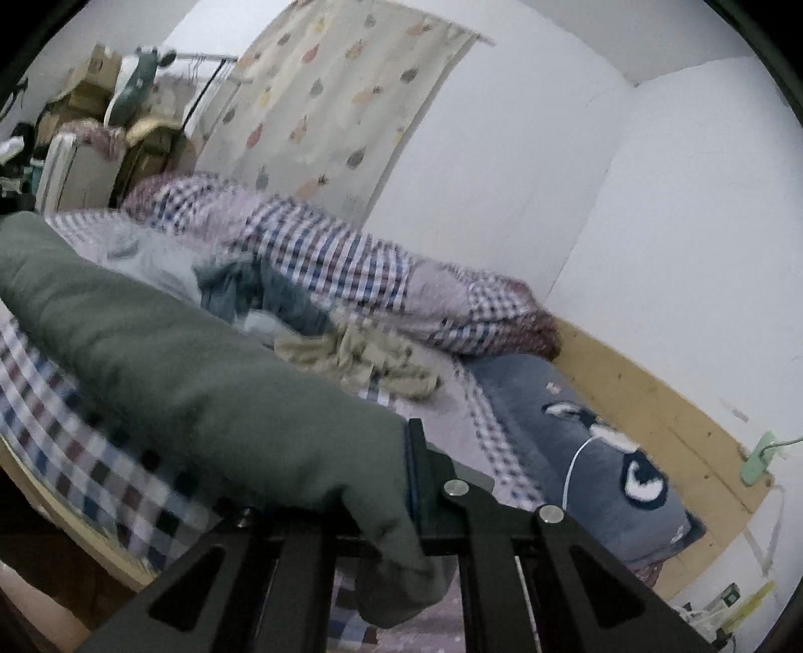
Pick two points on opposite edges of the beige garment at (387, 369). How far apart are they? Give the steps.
True size ~ 30.4 cm
Opposite edges: (308, 337), (434, 389)
Size in the image = sqrt((434 - 308)**2 + (389 - 337)**2) = 136 px
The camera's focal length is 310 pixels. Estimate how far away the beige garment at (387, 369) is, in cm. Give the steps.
Distance from the camera = focal length * true size / size in the image = 310 * 30.4 / 136 = 69.3 cm
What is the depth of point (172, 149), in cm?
112.5
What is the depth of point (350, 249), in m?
1.08
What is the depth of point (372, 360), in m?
0.73
